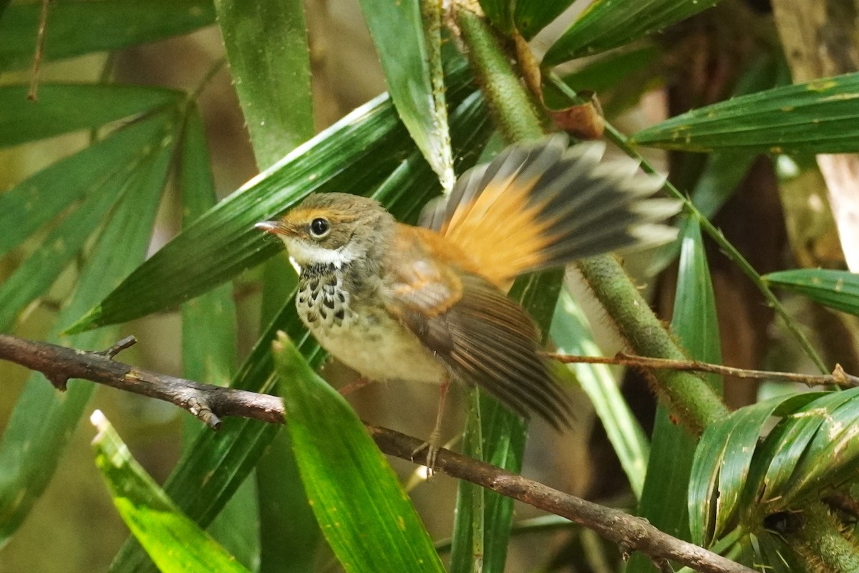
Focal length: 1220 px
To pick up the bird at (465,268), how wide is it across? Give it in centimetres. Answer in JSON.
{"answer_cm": 5.3}
